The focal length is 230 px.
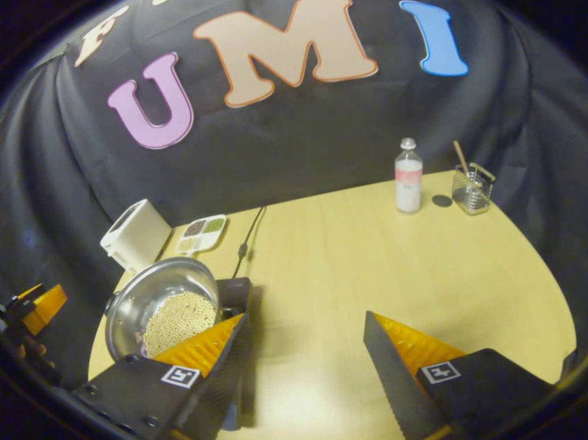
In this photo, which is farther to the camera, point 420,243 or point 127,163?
point 127,163

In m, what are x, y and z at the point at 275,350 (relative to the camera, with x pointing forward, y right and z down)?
(0.261, -0.029, 0.204)

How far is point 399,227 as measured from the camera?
0.404 metres

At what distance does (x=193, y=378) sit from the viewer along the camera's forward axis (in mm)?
58

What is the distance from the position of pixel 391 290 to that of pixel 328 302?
97mm

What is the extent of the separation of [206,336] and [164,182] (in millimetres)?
653

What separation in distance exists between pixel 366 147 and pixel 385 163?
7.8 centimetres

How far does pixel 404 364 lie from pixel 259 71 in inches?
23.61

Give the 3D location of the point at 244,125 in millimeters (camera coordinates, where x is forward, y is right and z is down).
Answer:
(519, -130, -274)

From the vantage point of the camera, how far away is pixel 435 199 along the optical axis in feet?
1.537

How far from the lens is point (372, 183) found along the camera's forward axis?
63.0cm

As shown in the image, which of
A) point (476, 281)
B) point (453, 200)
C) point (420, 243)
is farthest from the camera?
point (453, 200)

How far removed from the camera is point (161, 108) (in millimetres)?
459

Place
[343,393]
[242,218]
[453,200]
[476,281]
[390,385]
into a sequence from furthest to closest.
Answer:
[242,218] → [453,200] → [476,281] → [343,393] → [390,385]

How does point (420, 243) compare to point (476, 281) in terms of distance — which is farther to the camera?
point (420, 243)

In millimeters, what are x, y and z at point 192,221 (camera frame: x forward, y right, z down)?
(712, -347, 3)

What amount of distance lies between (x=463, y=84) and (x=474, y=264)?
21.62 inches

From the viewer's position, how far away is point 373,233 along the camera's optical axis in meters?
0.409

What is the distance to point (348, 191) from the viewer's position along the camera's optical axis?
1.921 ft

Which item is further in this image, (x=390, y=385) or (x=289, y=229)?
(x=289, y=229)

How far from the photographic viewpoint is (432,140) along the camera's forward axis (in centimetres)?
51.9

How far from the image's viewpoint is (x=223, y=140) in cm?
54.2

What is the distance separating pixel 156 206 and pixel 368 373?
75.9 cm
